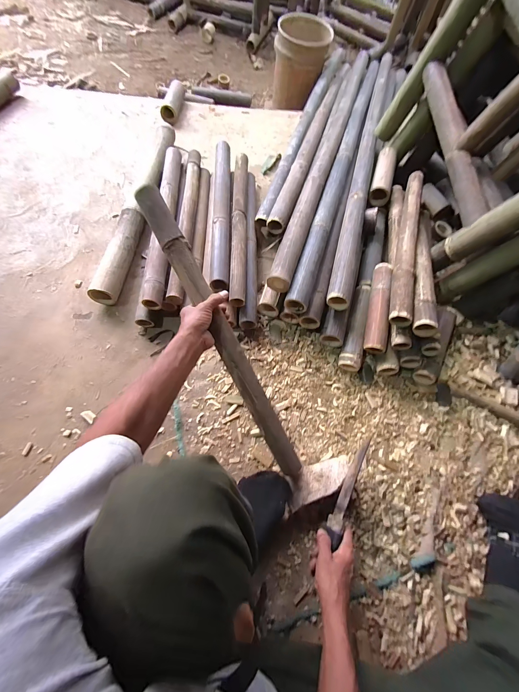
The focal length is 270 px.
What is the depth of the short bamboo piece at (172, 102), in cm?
124.0
